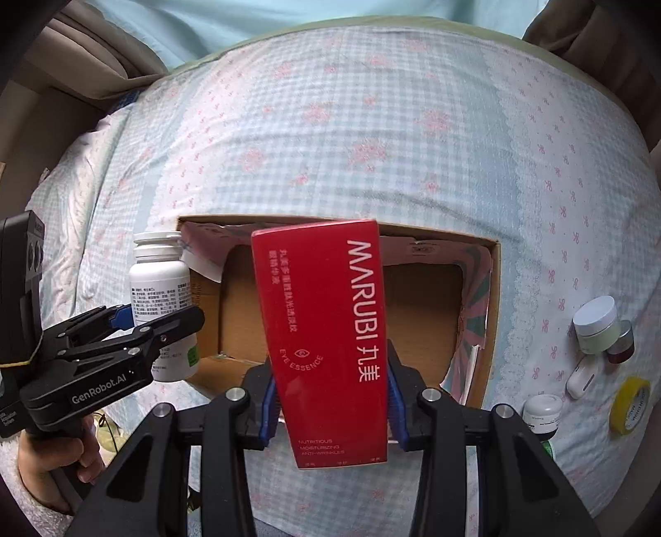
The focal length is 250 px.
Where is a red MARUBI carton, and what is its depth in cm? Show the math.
Location: (326, 331)
Opposite edges: (268, 351), (387, 338)
Apparent size = √((387 - 268)² + (351 - 338)²) = 120 px
Actual size ≈ 4.0 cm
Depth = focal length · actual size / apparent size = 250 · 4.0 / 120 = 8.3 cm
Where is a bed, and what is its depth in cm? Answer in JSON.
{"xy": [372, 124], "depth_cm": 29.1}
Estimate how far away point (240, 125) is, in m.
0.350
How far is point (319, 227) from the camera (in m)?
0.077
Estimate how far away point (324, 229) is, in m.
0.077
